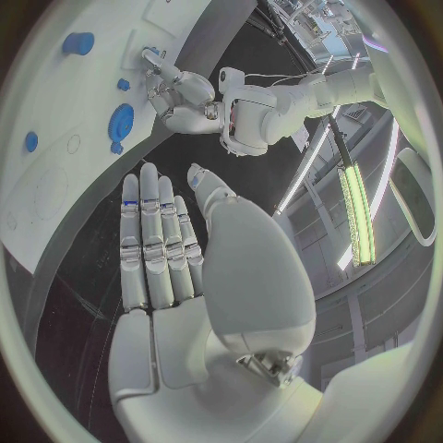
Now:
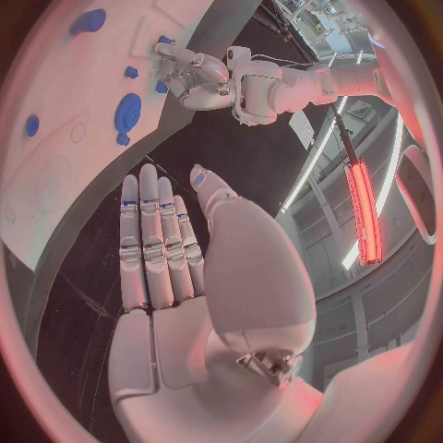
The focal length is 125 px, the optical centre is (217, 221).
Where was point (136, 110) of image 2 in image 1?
[128, 120]
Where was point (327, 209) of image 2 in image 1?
[322, 211]
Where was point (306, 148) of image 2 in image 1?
[301, 150]
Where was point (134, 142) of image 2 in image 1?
[127, 150]
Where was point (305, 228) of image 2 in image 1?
[301, 229]
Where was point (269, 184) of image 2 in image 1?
[264, 186]
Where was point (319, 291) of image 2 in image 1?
[316, 291]
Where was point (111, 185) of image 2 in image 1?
[106, 190]
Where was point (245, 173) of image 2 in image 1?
[240, 176]
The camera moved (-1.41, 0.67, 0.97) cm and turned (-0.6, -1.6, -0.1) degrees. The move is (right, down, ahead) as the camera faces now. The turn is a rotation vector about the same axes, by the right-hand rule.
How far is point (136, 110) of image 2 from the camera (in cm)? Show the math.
Match in image 1: (128, 120)
Lens distortion: too large to triangulate
Depth ~ 16.0 cm
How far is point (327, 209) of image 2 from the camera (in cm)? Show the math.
Match in image 1: (322, 211)
Lens distortion: too large to triangulate
Depth ~ 191.0 cm
